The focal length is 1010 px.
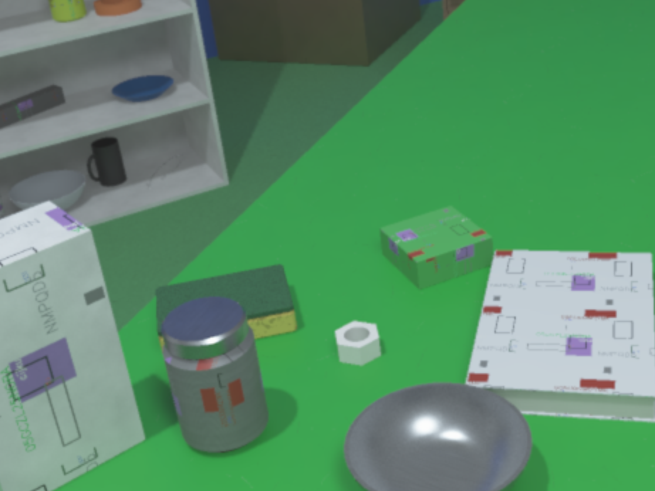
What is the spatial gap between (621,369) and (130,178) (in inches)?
81.69

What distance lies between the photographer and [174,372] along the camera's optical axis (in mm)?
683

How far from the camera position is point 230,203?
2455 mm

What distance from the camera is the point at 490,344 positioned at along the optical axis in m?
0.75

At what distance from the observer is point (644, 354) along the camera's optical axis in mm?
714

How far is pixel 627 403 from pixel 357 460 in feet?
0.62

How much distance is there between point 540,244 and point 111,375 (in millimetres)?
407

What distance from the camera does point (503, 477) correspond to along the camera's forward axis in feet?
2.10

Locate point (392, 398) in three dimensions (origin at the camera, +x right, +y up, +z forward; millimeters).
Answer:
(44, -104, 690)

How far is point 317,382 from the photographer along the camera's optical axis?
770 mm

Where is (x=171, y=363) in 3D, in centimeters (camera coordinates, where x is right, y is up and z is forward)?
(-10.4, -7.9, 68.2)

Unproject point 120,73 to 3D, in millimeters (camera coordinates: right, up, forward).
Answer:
(-532, 443, 2611)

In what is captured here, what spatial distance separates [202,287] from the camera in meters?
0.86

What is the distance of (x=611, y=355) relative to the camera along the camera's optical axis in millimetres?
717

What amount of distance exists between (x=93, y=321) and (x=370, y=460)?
204 mm

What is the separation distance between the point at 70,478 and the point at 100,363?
0.279ft

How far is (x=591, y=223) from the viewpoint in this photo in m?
0.93

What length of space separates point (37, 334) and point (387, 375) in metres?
0.26
